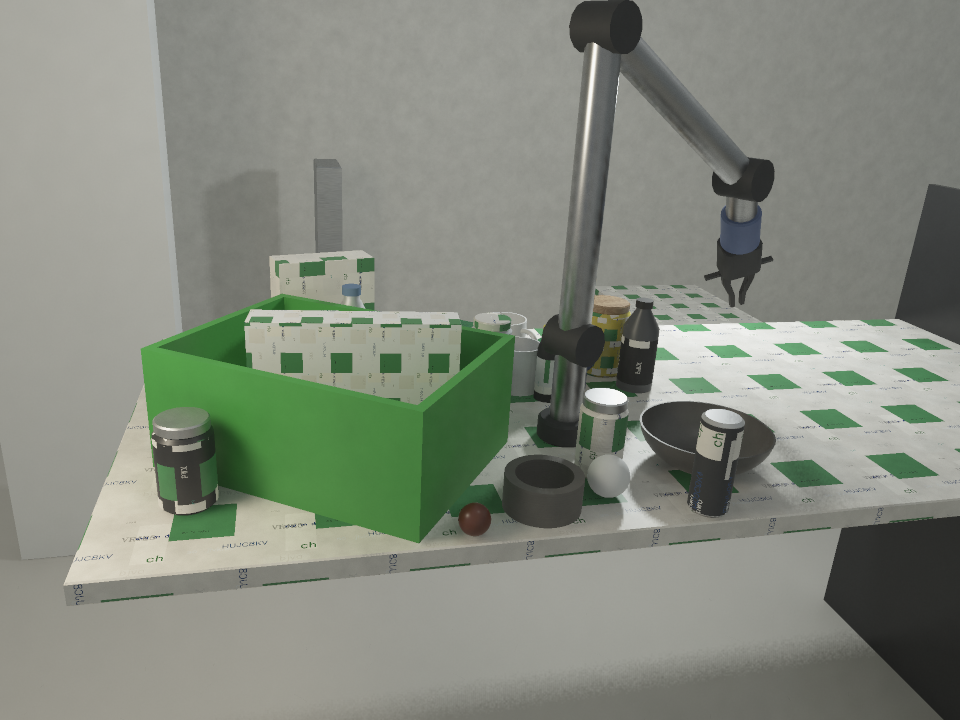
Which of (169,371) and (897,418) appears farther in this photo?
(897,418)

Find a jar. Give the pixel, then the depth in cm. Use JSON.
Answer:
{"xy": [185, 460], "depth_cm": 91.4}

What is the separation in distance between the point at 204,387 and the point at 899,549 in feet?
5.777

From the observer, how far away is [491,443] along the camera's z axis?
110.5cm

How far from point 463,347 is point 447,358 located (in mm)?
76

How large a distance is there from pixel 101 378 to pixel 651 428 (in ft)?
5.113

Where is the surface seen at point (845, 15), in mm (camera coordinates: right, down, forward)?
(1776, -1674, 3779)

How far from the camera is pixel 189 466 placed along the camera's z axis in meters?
0.918

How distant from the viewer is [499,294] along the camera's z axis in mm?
3889

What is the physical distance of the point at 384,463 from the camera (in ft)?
2.948

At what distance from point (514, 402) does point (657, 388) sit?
0.281 meters

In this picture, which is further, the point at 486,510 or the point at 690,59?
the point at 690,59

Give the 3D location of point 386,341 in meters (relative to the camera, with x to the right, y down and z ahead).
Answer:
(-0.126, -0.025, 1.049)

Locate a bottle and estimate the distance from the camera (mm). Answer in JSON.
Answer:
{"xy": [638, 349], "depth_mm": 1356}

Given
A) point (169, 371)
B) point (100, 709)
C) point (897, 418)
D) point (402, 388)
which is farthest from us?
point (100, 709)

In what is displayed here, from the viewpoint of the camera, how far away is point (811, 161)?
4.018m

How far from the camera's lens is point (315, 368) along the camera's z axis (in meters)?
1.050

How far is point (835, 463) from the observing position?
116.9cm

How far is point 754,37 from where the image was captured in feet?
12.192
